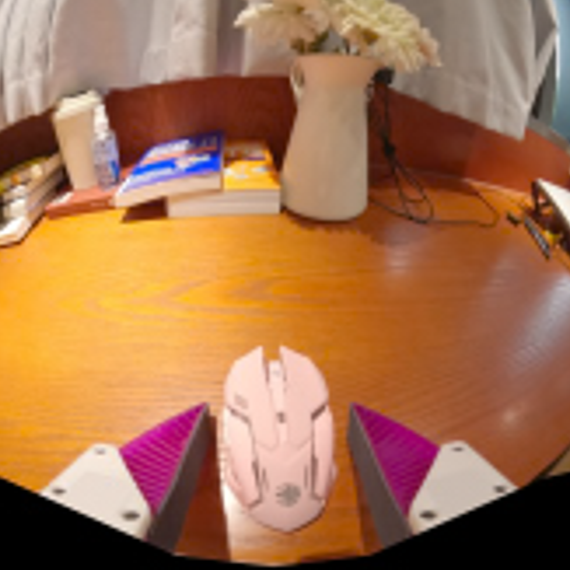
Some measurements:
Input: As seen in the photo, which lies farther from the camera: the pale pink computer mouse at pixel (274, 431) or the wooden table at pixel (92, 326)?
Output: the wooden table
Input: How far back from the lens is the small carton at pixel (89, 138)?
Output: 0.355 m
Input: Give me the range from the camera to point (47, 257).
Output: 0.313 m
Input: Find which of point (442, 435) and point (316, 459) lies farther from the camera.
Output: point (442, 435)
